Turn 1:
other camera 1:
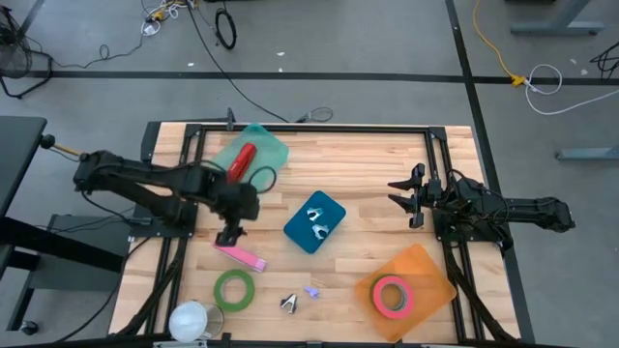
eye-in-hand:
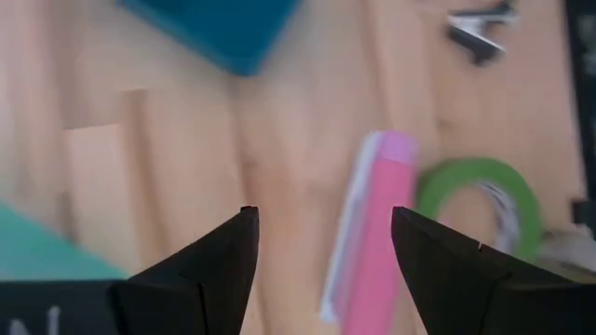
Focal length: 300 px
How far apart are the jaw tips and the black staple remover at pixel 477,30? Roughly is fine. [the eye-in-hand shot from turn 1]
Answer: 27 cm.
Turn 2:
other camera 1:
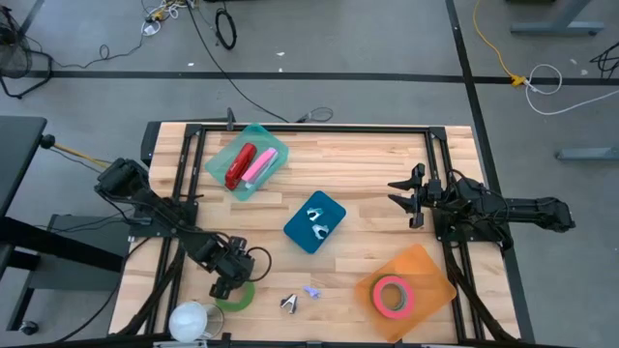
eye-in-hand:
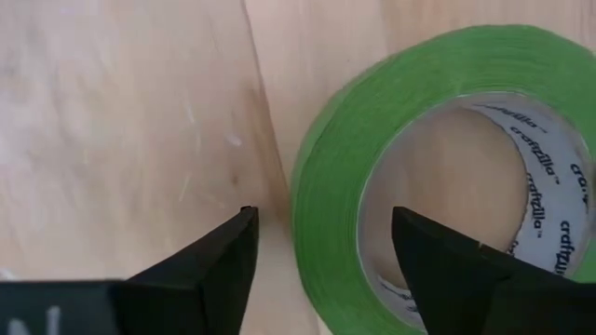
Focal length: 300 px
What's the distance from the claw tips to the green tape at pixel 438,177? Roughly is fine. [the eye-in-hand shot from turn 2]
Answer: 5 cm.
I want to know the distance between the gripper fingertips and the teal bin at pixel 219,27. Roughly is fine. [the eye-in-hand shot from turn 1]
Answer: 22 cm.
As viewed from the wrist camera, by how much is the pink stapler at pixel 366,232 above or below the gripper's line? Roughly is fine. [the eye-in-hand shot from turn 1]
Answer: Down by 6 cm.
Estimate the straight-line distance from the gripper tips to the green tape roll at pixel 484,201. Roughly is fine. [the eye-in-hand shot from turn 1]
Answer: 25 cm.
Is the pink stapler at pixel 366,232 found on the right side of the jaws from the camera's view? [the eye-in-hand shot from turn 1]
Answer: Yes.
